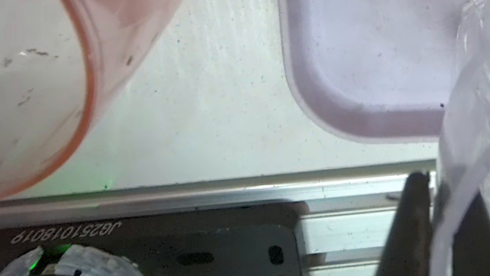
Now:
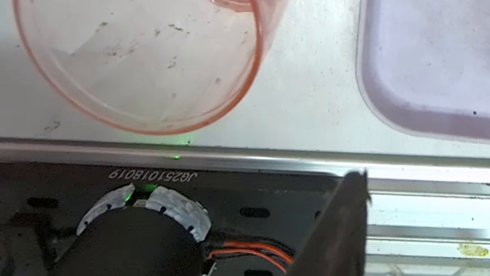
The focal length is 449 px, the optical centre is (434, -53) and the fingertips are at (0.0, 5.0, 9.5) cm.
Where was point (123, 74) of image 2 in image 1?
out of view
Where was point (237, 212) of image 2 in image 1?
[175, 261]
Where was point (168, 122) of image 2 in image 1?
out of view
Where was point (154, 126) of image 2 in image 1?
out of view
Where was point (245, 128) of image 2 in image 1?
[171, 161]
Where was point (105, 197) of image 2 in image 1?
[7, 268]
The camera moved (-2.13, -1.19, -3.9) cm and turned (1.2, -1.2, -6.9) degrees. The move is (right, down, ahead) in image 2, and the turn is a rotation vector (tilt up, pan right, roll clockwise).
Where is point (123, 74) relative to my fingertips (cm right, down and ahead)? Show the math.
In image 1: out of view, so can't triangulate
Depth by eye ≈ 15.6 cm
Right of the camera ≈ -10.8 cm
Down from the camera ≈ 4.1 cm
Offset = (right, down, depth) - fingertips = (-10.8, 4.1, 15.6) - (0.0, 5.0, 9.5) = (-10.8, -0.9, 6.1) cm
Between the fingers? no
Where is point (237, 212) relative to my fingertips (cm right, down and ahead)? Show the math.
In image 1: (175, 261)
Lens distortion: small
Without the rotation = (175, 261) rotated by (-1.2, 1.2, 6.9) degrees = (148, 238)
Parallax in x = 148 - 237 = -89 px
Pixels from centre = 148 - 434 = -286 px
Depth = (focal length × move right - pixels from centre × move ahead) / parallax = (449 × (-2.13) - (-286) × (-3.9)) / (-89) = (-956.37 - 1115.4) / (-89) = -2071.77 / (-89) = 23.3 cm
Right of the camera ≈ -10.3 cm
Down from the camera ≈ 12.8 cm
Offset = (right, down, depth) - fingertips = (-10.3, 12.8, 23.3) - (0.0, 5.0, 9.5) = (-10.3, 7.8, 13.8) cm
Between the fingers? no
